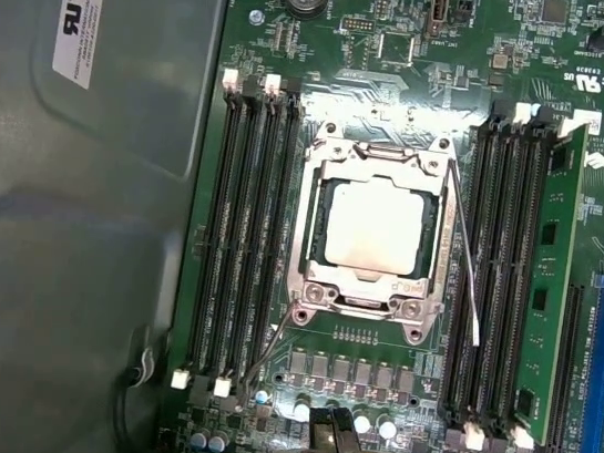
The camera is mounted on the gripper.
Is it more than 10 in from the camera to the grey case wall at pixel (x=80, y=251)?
Nope
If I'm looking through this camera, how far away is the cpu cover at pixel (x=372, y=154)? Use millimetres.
212 mm
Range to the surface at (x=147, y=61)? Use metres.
0.160 m
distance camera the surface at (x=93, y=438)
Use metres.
0.160 m
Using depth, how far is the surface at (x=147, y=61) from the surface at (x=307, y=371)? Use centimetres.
15.0 cm
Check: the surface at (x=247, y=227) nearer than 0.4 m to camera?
Yep
